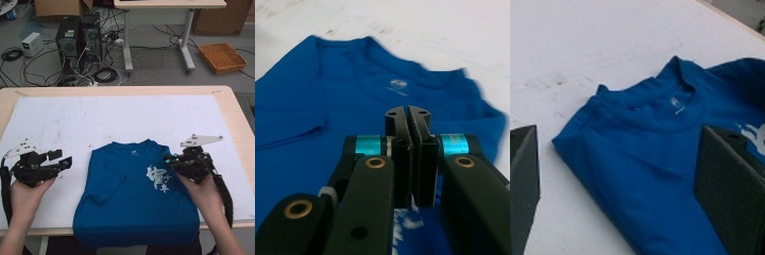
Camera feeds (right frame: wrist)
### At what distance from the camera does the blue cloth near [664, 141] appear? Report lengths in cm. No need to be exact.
28 centimetres

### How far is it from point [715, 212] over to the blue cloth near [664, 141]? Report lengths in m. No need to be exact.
0.18 metres

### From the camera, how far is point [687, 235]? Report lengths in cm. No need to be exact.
20 centimetres

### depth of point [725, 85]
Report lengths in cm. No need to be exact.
39 centimetres

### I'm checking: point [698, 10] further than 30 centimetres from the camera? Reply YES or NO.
YES

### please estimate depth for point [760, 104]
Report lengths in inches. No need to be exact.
15 inches

